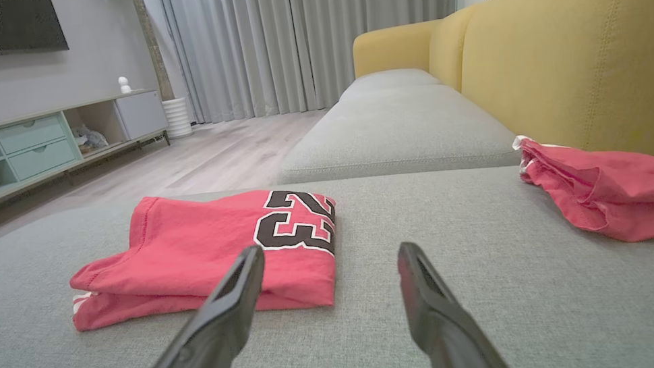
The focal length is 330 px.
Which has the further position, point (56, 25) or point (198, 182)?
point (56, 25)

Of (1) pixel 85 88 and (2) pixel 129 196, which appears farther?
(1) pixel 85 88

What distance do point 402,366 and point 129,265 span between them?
0.234 meters

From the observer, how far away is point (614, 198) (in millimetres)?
270

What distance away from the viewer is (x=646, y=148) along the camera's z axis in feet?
1.790

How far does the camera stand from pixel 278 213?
30.1 centimetres

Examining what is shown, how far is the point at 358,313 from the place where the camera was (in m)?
0.229

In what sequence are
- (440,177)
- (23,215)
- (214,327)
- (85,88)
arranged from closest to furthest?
(214,327) → (440,177) → (23,215) → (85,88)

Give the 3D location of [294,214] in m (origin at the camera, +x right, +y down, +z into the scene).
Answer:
(-0.029, 0.028, 0.299)

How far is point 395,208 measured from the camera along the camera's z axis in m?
0.366

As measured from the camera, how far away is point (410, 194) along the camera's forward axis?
0.400 meters

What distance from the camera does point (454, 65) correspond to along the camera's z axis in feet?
5.429

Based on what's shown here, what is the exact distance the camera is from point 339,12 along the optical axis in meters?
3.594

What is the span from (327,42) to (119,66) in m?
2.008

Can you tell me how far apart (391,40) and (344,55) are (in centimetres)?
95.7

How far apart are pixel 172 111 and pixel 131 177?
4.255 ft

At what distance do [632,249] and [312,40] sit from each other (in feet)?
12.550

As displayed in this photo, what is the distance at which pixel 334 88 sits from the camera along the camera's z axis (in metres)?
3.846

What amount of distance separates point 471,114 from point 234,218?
775 millimetres

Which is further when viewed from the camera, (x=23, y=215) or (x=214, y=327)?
(x=23, y=215)

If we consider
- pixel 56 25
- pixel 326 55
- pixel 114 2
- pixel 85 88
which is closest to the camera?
pixel 56 25

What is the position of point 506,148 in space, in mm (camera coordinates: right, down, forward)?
(359, -70, 677)

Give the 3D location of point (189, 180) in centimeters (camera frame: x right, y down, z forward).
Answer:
(-82.1, -1.8, 200.1)
